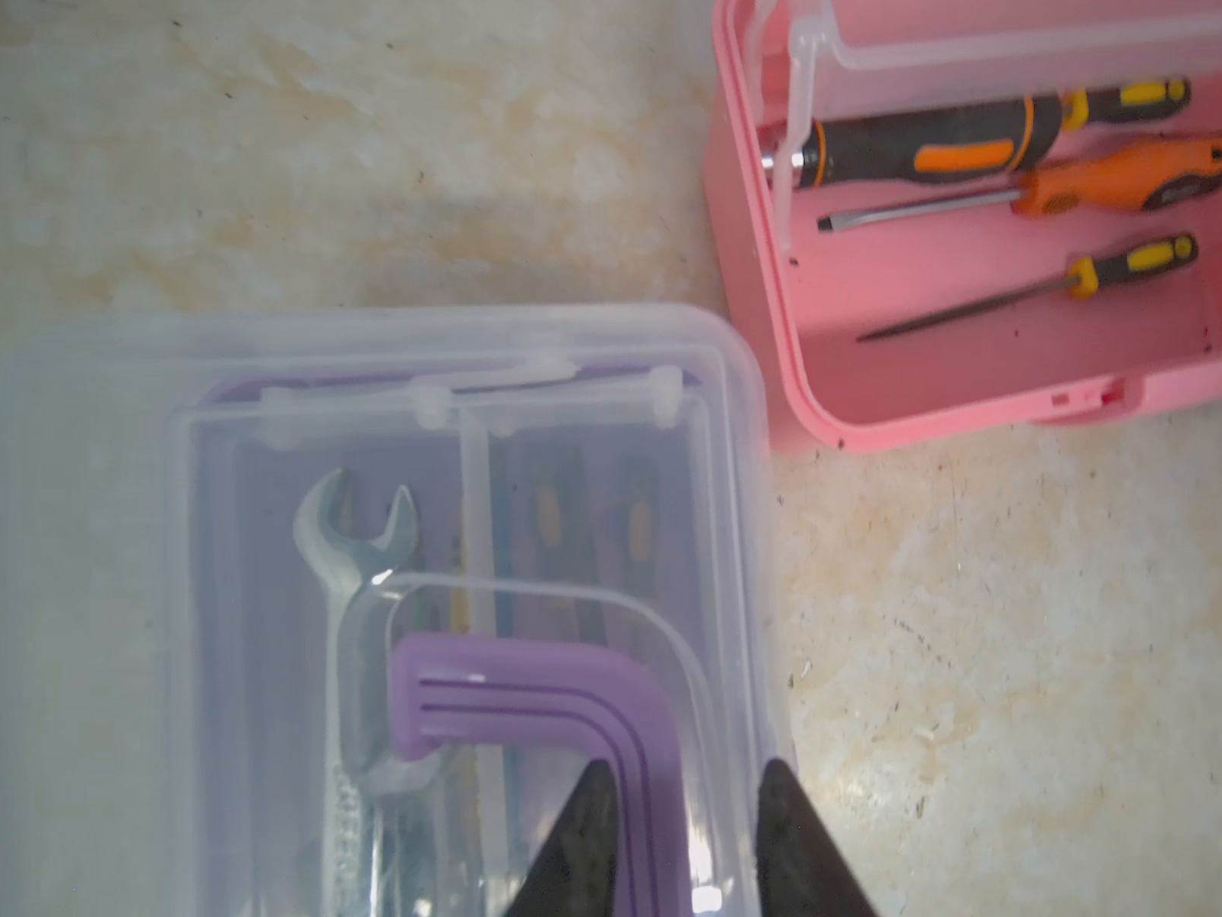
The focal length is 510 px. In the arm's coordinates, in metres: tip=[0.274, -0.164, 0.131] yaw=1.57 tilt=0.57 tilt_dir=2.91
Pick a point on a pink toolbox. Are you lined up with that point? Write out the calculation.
Pink toolbox: at (1168, 341)
Going straight down, the gripper lands at: (667, 771)
Error right in the picture ≈ 0.266 m
Error up in the picture ≈ 0.128 m
Picture right, in the arm's axes = (cos(yaw), sin(yaw)) = (cos(1.57), sin(1.57)) = (0.001, 1.000)
Picture up, in the arm's axes = (-sin(yaw), cos(yaw)) = (-1.000, 0.001)
Move = error right × picture right + error up × picture up = 0.266 × (0.001, 1.000) + 0.128 × (-1.000, 0.001) = (-0.128, 0.266) m
Target = tip + move = (0.274, -0.164) + (-0.128, 0.266) = (0.146, 0.102) m
Distance to move = √((-0.128)² + 0.266²) = 0.295 m
Lined up (within 0.02 m)? 0.295 ≥ 0.02, so no
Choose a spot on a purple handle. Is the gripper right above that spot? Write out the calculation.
Purple handle: at (476, 689)
Going straight down, the gripper lands at: (667, 771)
Error right in the picture ≈ -0.035 m
Error up in the picture ≈ 0.015 m
Picture right, in the arm's axes = (cos(yaw), sin(yaw)) = (cos(1.57), sin(1.57)) = (0.001, 1.000)
Picture up, in the arm's axes = (-sin(yaw), cos(yaw)) = (-1.000, 0.001)
Move = error right × picture right + error up × picture up = -0.035 × (0.001, 1.000) + 0.015 × (-1.000, 0.001) = (-0.015, -0.035) m
Target = tip + move = (0.274, -0.164) + (-0.015, -0.035) = (0.259, -0.199) m
Distance to move = √((-0.015)² + (-0.035)²) = 0.038 m
Lined up (within 0.02 m)? 0.038 ≥ 0.02, so no
